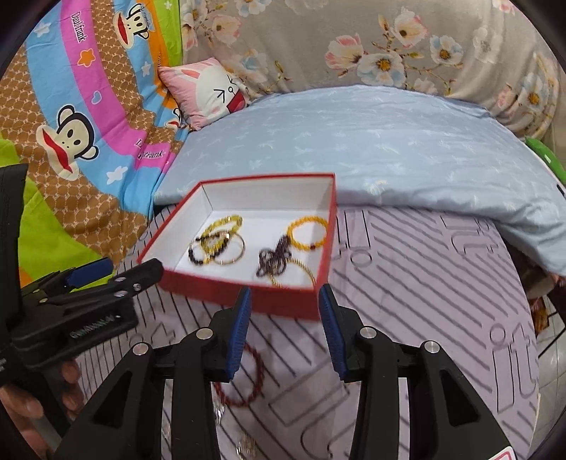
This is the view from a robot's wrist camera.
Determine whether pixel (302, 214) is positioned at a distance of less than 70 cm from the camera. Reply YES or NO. YES.
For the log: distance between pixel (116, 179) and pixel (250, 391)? 53.8 cm.
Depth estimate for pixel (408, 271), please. 22.9 cm.
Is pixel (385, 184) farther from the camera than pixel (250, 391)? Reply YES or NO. YES.
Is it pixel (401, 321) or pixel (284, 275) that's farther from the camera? Pixel (284, 275).
